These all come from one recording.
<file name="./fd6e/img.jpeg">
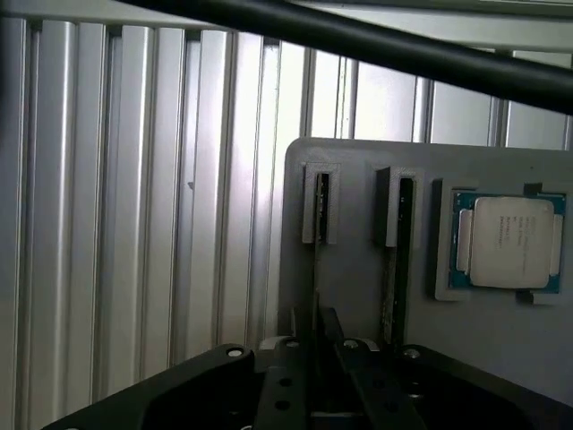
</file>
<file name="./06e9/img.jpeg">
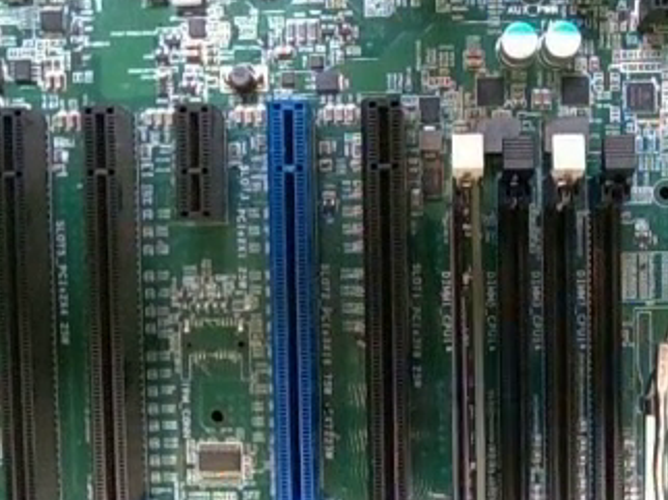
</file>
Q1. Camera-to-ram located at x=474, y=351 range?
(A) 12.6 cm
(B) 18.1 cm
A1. (B) 18.1 cm

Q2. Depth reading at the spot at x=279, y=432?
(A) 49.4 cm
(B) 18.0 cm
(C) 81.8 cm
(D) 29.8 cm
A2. (B) 18.0 cm

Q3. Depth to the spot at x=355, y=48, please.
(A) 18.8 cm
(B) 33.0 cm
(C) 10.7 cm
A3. (A) 18.8 cm

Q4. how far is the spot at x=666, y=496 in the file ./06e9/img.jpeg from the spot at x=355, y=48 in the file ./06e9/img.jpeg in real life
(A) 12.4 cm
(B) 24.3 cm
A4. (A) 12.4 cm

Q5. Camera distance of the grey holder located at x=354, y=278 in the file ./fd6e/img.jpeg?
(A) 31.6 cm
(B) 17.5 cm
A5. (B) 17.5 cm

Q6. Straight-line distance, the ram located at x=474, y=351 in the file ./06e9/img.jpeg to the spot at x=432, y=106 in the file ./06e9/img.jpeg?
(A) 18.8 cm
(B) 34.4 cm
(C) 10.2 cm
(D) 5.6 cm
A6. (D) 5.6 cm

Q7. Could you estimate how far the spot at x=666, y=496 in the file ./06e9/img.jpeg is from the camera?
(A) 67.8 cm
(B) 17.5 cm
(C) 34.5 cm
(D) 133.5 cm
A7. (B) 17.5 cm

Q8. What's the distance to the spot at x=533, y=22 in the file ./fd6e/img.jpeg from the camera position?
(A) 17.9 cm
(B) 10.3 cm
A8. (A) 17.9 cm

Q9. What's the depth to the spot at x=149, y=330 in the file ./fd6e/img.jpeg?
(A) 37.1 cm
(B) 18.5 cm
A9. (B) 18.5 cm

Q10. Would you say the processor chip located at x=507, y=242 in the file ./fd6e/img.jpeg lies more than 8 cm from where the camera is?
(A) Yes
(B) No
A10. (A) Yes

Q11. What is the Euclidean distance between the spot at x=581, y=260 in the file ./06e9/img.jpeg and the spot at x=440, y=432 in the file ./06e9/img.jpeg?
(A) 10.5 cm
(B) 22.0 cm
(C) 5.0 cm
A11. (C) 5.0 cm

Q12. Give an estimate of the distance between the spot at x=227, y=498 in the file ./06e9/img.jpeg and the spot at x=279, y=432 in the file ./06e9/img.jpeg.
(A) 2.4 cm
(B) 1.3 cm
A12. (A) 2.4 cm

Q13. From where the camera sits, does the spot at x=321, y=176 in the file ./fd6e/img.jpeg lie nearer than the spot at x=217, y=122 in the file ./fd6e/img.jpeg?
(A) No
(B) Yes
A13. (B) Yes

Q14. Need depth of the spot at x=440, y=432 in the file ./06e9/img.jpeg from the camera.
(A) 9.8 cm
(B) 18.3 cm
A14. (B) 18.3 cm

